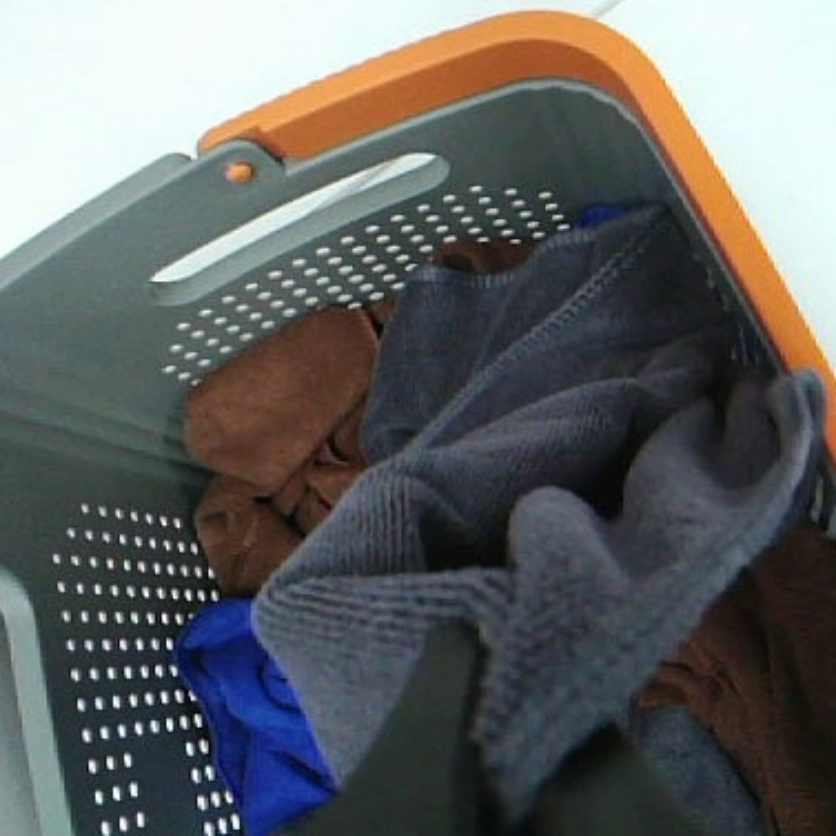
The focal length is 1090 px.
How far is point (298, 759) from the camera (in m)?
0.439
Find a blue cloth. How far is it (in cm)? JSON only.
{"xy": [247, 708], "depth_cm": 42.6}
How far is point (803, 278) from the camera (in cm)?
46.9
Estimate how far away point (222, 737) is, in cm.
43.1
